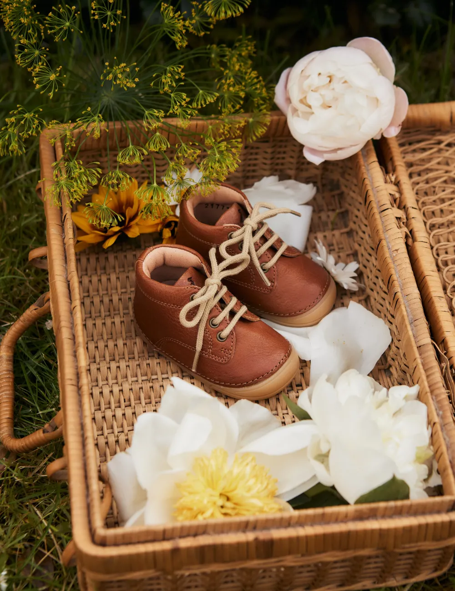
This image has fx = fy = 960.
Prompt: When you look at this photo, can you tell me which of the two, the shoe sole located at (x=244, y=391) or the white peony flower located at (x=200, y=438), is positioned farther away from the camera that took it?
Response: shoe sole

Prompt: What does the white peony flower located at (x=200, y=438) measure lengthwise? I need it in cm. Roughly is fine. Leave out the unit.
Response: 12

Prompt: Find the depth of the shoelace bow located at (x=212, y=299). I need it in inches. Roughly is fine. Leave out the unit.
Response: 24

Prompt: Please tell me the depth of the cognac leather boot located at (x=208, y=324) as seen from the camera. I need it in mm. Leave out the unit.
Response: 610

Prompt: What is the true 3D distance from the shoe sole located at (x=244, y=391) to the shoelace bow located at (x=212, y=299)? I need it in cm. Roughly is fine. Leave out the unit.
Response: 6

